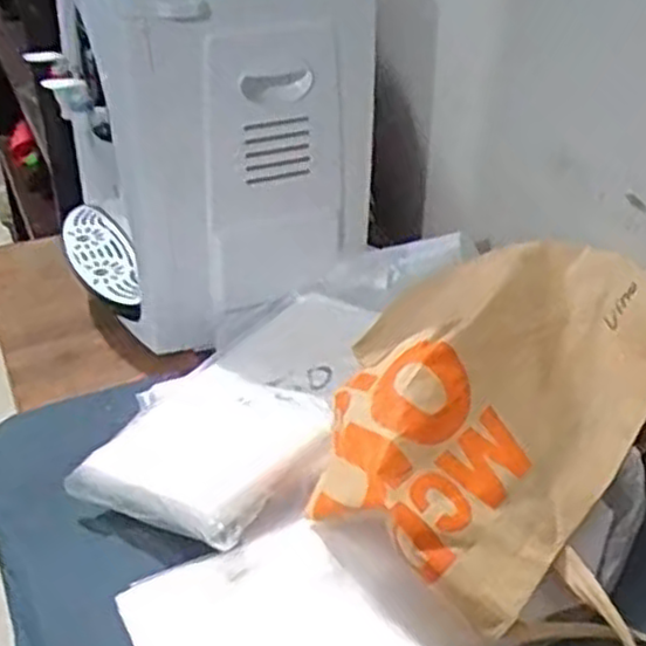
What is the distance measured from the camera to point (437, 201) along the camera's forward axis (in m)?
1.091

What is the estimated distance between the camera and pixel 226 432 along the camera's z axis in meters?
0.850

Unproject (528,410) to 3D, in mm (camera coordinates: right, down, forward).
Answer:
(179, 76, 743)

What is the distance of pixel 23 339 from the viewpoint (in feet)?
3.568

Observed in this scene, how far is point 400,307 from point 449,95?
1.062ft

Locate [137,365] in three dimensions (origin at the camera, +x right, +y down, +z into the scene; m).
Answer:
(-0.219, 0.051, 1.040)

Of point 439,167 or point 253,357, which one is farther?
point 439,167

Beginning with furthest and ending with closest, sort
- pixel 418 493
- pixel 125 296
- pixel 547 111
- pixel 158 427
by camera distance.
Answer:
pixel 125 296 > pixel 547 111 > pixel 158 427 > pixel 418 493

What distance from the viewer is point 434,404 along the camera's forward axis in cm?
70.7

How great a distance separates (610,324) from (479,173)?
0.956ft

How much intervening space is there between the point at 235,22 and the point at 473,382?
0.434 m

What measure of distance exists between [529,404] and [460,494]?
125mm

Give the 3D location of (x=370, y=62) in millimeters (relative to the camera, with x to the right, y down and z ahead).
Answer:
(52, -282, 950)

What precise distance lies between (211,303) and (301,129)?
0.735ft

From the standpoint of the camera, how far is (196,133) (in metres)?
0.912

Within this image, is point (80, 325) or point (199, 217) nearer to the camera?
point (199, 217)

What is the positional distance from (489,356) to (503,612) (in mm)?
230

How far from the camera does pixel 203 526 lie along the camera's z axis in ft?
2.354

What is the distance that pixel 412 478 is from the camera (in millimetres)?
666

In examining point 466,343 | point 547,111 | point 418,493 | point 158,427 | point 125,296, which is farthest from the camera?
point 125,296

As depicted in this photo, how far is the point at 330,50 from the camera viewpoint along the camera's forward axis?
3.064 ft

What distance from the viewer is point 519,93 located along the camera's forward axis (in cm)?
95.5
